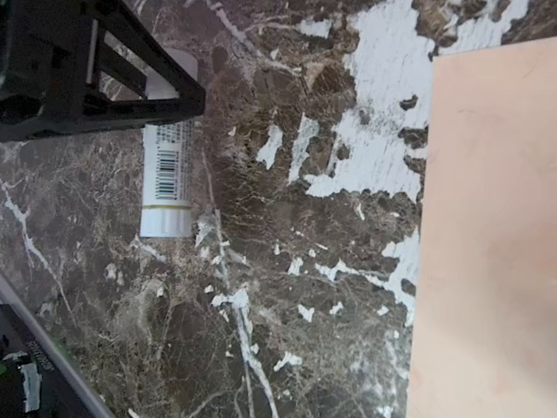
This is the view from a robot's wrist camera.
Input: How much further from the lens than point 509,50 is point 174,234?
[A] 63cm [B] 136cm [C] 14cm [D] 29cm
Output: C
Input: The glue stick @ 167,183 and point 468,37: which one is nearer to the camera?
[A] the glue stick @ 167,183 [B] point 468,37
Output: B
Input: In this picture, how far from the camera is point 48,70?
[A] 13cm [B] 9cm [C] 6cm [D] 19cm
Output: D
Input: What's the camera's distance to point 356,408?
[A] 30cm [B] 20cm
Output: B
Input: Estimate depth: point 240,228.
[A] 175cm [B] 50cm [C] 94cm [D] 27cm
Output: D
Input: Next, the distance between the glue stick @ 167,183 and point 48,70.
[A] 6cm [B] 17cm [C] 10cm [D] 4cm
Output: C
